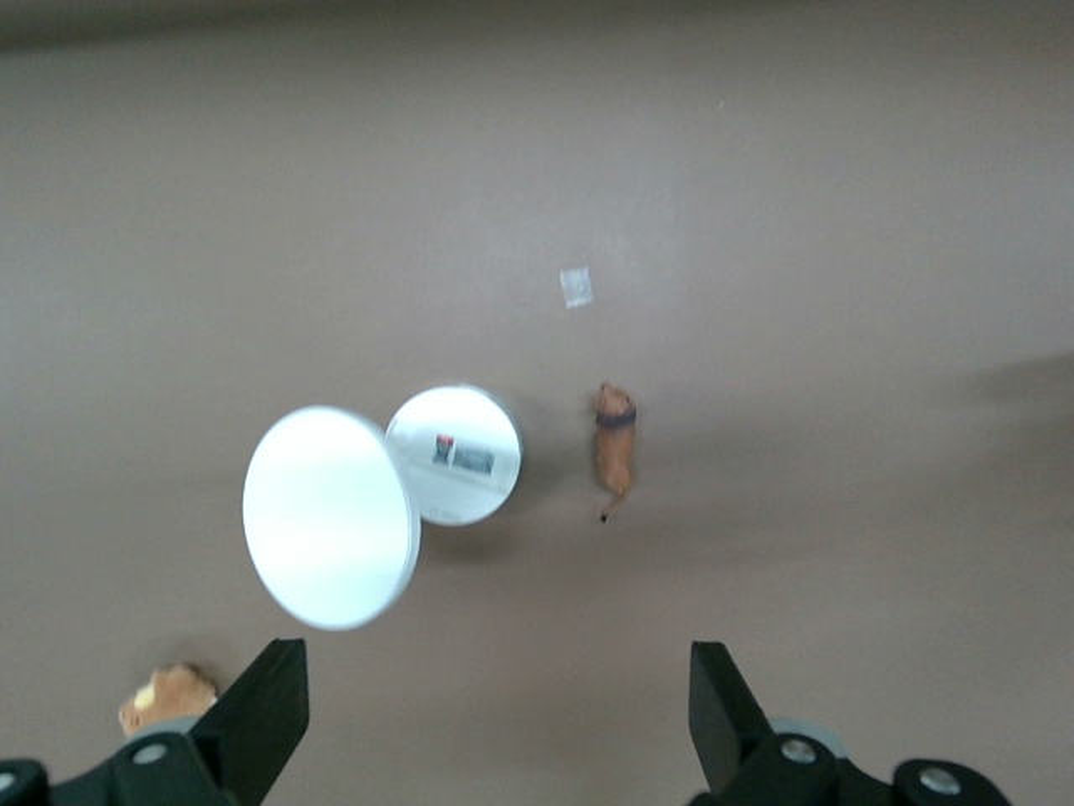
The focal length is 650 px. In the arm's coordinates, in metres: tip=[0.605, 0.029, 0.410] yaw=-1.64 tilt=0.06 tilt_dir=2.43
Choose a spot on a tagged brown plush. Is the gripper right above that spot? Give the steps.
Tagged brown plush: pixel (616, 412)
Spot straight below the gripper: (548, 414)
Error right in the picture ≈ 0.054 m
Error up in the picture ≈ 0.012 m
Picture right, in the arm's axes = (cos(yaw), sin(yaw)) = (cos(-1.64), sin(-1.64)) = (-0.069, -0.998)
Picture up, in the arm's axes = (-sin(yaw), cos(yaw)) = (0.998, -0.069)
Move = error right × picture right + error up × picture up = 0.054 × (-0.069, -0.998) + 0.012 × (0.998, -0.069) = (0.008, -0.055) m
Goal = tip + move = (0.605, 0.029) + (0.008, -0.055) = (0.613, -0.026) m
Length of the move = √(0.008² + (-0.055)²) = 0.056 m
Lined up (within 0.02 m)? 0.056 ≥ 0.02, so no
